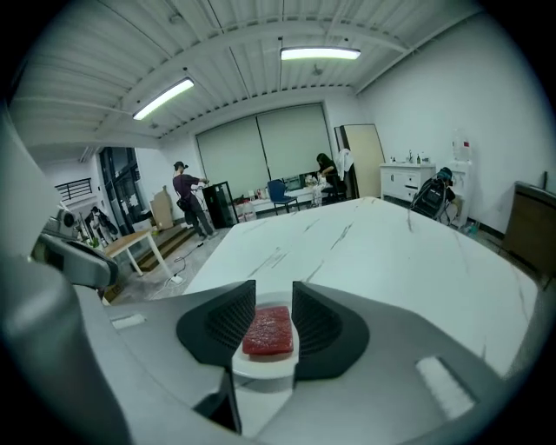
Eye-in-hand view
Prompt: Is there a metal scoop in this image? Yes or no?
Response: No.

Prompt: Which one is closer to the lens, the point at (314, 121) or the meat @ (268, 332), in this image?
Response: The meat @ (268, 332) is the nearer one.

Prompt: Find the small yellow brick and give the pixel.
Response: I'd need a view that shows the small yellow brick, and this one doesn't.

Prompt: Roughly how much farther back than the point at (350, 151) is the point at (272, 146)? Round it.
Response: Around 2 feet, I think.

